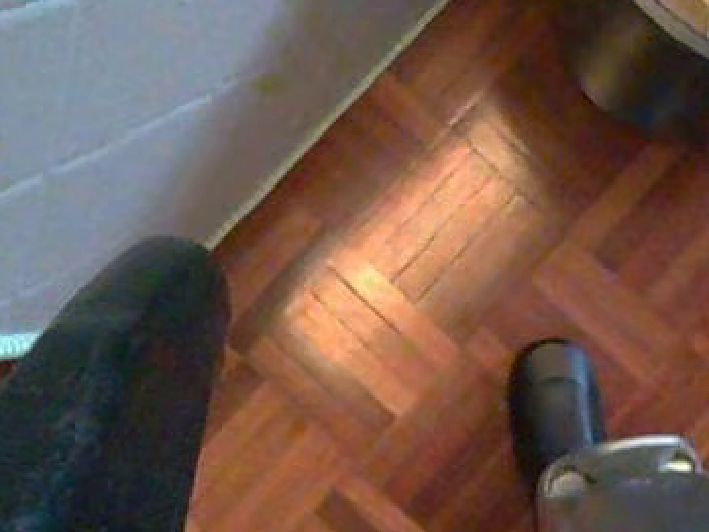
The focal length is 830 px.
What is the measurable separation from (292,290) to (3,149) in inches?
13.45

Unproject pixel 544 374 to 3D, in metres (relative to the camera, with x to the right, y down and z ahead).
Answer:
(0.139, 0.080, 0.601)

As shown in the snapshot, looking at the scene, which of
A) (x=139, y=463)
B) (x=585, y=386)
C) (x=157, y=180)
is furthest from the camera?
(x=585, y=386)

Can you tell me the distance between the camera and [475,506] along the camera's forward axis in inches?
24.64

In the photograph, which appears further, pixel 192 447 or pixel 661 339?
pixel 661 339

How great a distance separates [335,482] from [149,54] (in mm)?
391

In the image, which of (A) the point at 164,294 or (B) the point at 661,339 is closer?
(A) the point at 164,294

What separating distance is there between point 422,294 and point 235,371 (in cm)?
15.6

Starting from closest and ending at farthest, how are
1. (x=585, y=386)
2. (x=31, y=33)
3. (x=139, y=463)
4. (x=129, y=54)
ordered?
(x=139, y=463), (x=31, y=33), (x=129, y=54), (x=585, y=386)

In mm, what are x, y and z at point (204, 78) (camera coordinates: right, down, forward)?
(-73, -92, 410)

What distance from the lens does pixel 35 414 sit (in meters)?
0.07

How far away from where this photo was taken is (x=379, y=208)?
645 millimetres

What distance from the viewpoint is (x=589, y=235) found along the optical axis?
24.99 inches

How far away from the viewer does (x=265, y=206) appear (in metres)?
0.66

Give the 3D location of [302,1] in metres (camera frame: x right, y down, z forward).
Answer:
(-0.027, -0.136, 0.424)

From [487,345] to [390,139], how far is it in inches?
7.02

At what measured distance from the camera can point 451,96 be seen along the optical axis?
2.115 feet

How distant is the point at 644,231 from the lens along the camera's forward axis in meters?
0.63

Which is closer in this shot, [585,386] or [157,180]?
[157,180]

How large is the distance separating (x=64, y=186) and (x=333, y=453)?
0.33 metres

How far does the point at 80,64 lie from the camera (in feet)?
1.05

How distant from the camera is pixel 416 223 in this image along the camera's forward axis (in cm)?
64.6

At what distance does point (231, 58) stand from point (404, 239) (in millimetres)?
265
